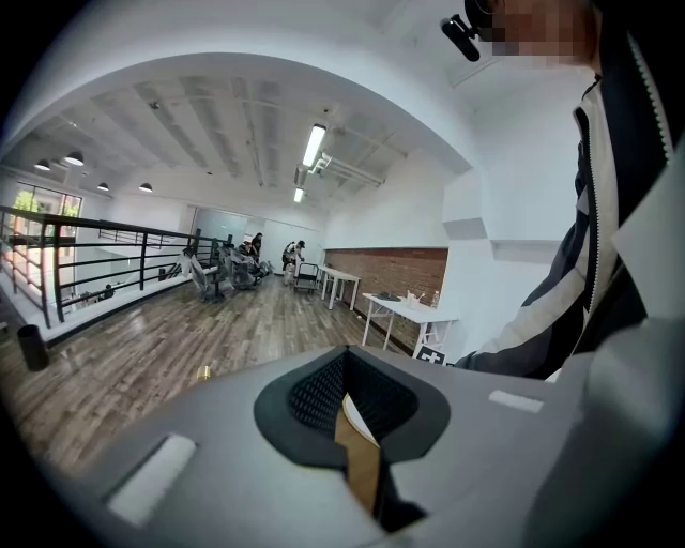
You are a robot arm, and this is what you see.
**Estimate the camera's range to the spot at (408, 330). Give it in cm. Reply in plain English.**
The spot at (408, 330) lies at roughly 203 centimeters from the camera.

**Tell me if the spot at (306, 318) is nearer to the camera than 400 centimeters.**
Yes

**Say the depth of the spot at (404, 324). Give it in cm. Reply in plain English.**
Seen from the camera, the spot at (404, 324) lies at a depth of 212 centimeters.

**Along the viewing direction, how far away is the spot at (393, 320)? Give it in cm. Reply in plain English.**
The z-distance from the camera to the spot at (393, 320) is 233 centimeters.

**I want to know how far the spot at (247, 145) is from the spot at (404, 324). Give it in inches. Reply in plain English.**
Straight-line distance, the spot at (247, 145) to the spot at (404, 324): 193 inches.

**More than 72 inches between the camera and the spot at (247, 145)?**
Yes

